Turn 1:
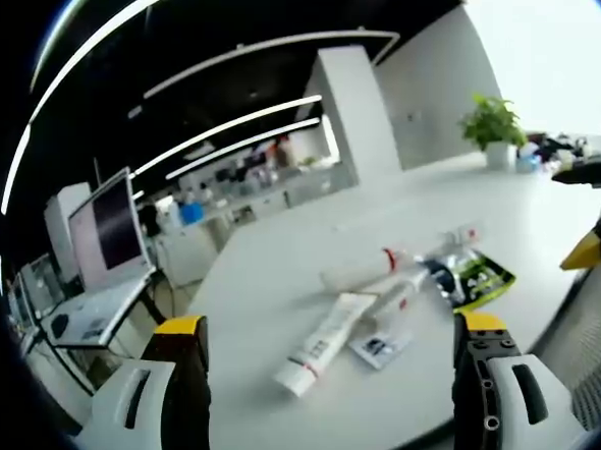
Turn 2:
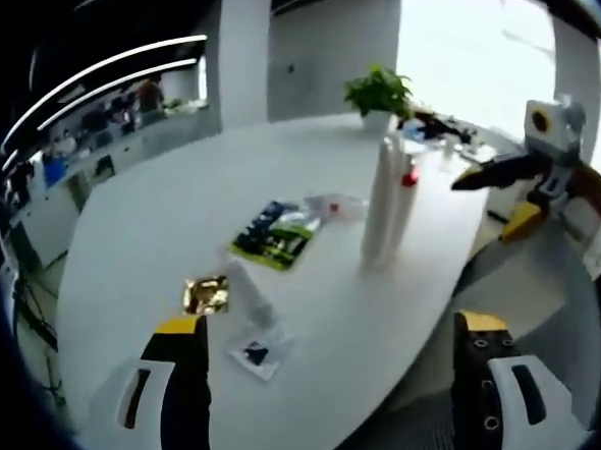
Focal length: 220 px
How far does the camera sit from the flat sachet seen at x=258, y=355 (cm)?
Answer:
about 19.4 cm
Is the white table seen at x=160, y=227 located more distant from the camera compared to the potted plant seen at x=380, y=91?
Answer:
no
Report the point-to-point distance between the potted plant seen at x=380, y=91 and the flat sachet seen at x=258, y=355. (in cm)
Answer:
about 104.5 cm
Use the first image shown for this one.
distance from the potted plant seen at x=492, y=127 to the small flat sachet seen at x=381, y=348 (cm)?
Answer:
about 101.7 cm
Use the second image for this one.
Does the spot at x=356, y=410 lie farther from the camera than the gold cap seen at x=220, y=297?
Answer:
no
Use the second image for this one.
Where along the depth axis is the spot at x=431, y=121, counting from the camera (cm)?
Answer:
about 97.9 cm
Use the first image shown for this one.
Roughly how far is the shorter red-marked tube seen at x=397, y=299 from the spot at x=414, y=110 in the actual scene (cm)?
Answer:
about 315.9 cm
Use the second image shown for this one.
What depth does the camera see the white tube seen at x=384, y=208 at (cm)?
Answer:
about 21.7 cm
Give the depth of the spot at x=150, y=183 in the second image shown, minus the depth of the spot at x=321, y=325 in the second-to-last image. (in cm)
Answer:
31.1 cm
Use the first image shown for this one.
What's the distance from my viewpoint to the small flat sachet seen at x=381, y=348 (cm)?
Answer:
about 21.3 cm
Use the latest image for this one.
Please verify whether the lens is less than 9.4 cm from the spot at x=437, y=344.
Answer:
no
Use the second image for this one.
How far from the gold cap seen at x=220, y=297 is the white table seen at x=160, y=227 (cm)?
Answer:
about 24.3 cm
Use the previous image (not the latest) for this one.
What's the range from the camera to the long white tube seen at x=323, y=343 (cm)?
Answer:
about 22.7 cm
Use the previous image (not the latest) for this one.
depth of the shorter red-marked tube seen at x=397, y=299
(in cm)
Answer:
about 25.0 cm
